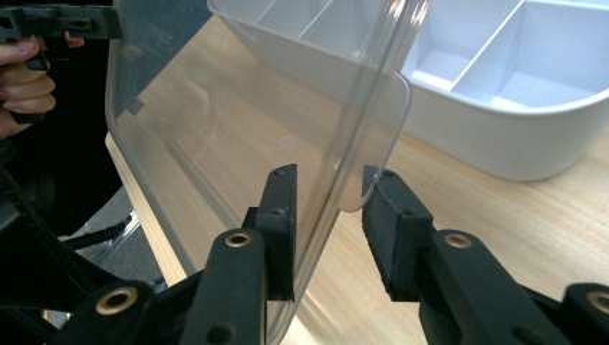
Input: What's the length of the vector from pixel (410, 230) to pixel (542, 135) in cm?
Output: 9.2 cm
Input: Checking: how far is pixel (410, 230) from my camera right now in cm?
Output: 7.3 cm
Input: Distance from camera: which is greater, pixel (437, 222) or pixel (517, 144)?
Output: pixel (437, 222)
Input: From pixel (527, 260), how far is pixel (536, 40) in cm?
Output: 12.1 cm
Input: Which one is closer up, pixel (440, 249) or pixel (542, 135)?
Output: pixel (440, 249)
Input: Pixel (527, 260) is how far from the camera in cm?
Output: 15.7 cm
